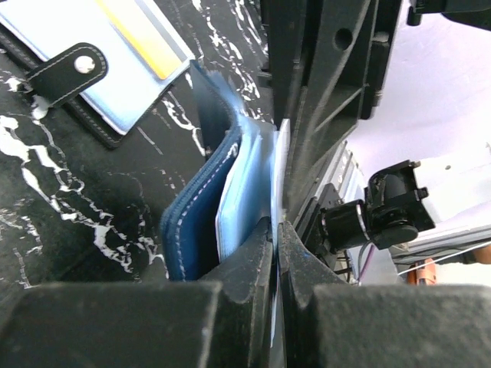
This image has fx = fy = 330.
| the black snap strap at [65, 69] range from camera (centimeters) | 18.3 |
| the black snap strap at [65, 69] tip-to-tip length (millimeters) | 48 |
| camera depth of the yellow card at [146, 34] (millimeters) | 275 |
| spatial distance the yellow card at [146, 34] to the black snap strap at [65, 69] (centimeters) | 11.1 |
